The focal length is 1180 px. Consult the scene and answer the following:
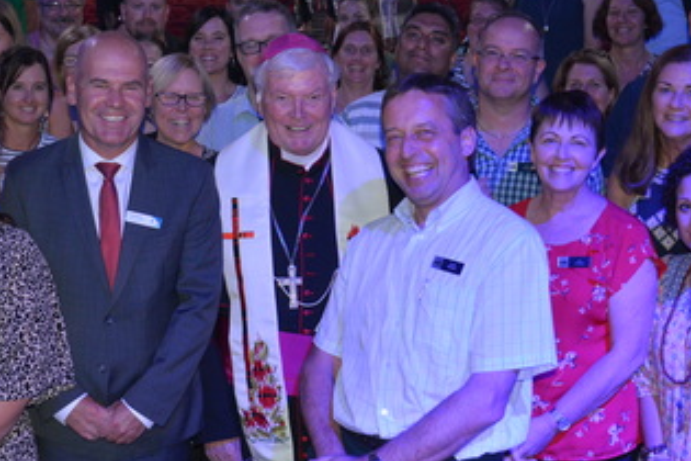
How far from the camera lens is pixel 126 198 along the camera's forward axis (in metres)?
3.00

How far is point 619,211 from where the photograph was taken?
3.13 meters

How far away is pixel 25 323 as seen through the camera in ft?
8.82

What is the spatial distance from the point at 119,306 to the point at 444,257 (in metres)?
0.87

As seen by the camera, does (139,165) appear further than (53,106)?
No

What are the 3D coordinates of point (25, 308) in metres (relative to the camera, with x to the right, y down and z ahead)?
(-0.74, 0.18, 2.69)

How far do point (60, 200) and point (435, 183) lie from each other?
975 mm

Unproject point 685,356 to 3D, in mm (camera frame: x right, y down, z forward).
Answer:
(844, 315, 3071)

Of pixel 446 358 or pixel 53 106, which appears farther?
pixel 53 106

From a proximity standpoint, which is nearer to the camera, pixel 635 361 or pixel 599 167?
pixel 635 361

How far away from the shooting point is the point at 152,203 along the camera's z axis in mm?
2965

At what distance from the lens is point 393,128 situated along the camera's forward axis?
267 cm

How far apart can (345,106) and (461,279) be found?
2.20 meters

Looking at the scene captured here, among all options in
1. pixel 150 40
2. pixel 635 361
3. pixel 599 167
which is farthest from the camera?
pixel 150 40

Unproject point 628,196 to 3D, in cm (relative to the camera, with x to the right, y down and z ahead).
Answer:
(84, -10, 365)

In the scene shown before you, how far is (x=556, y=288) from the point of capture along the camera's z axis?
3.06m

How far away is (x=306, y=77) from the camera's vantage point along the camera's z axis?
3059 mm

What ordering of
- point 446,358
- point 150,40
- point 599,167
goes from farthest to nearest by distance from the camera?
point 150,40 > point 599,167 > point 446,358

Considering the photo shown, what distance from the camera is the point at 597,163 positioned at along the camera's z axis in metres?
3.58

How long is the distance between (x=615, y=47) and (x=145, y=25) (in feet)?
6.93

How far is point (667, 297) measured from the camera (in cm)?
319

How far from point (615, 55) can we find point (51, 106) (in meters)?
2.36

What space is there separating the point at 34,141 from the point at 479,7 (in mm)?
2234
